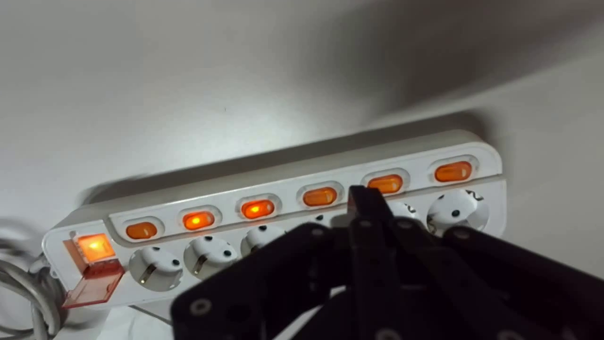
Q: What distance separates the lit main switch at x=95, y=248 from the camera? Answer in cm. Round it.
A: About 25cm.
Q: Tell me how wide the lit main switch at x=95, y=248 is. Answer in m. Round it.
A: Around 0.02m across.
